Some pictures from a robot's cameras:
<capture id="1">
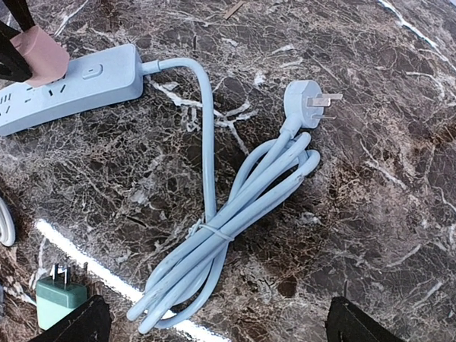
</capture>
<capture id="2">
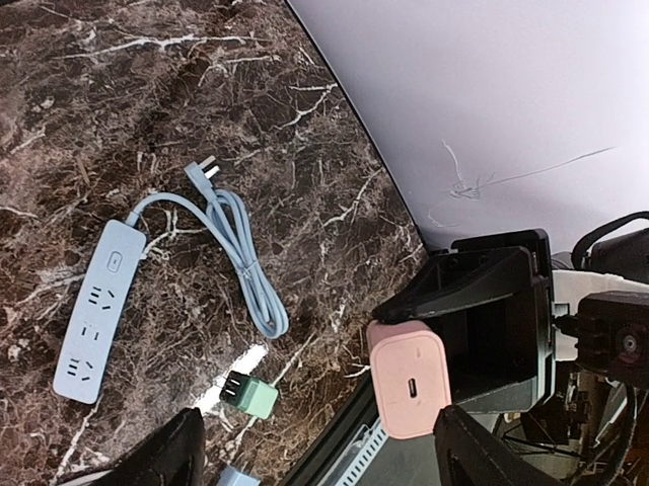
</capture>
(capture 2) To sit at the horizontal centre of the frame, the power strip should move right.
